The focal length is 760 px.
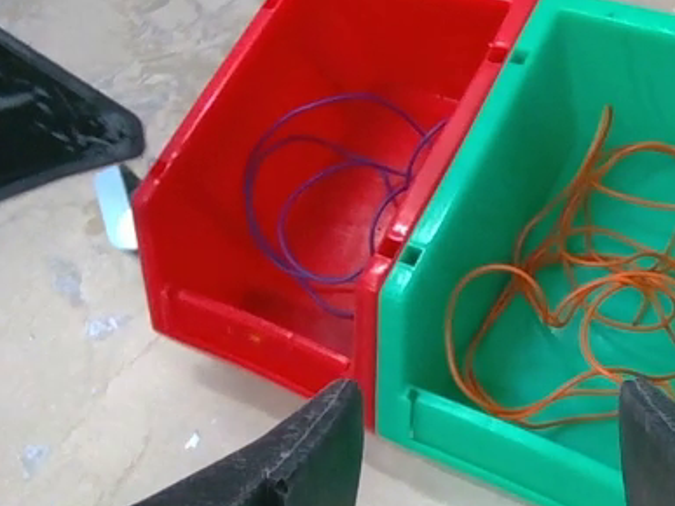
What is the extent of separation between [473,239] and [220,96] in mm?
126

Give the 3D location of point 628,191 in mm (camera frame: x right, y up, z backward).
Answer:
(127, 28, -318)

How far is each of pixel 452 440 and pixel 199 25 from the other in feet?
1.058

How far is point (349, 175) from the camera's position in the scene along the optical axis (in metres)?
0.392

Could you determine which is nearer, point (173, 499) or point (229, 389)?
point (173, 499)

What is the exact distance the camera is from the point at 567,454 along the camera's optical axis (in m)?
0.242

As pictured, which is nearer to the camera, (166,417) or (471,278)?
(471,278)

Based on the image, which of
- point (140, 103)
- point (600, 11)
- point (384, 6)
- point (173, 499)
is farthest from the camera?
point (140, 103)

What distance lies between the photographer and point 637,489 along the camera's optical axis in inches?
4.66

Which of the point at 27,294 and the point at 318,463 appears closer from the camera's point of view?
the point at 318,463

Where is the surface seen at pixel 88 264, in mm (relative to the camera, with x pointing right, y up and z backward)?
(-127, -7, -433)

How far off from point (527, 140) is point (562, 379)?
9.7 centimetres

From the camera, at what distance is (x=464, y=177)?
0.269 m

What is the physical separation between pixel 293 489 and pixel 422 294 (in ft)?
0.558

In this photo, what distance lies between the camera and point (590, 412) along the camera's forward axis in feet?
0.936

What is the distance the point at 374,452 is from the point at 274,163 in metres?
0.144

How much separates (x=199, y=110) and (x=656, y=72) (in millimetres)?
186

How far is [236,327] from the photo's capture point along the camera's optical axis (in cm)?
32.4

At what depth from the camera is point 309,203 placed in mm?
394

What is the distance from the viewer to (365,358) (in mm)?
278

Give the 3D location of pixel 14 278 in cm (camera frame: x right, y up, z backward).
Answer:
(-16.9, -1.5, -44.9)

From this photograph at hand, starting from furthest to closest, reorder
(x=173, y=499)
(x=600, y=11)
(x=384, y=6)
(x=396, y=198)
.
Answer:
(x=396, y=198) → (x=384, y=6) → (x=600, y=11) → (x=173, y=499)

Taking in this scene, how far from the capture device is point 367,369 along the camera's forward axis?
27.9 cm
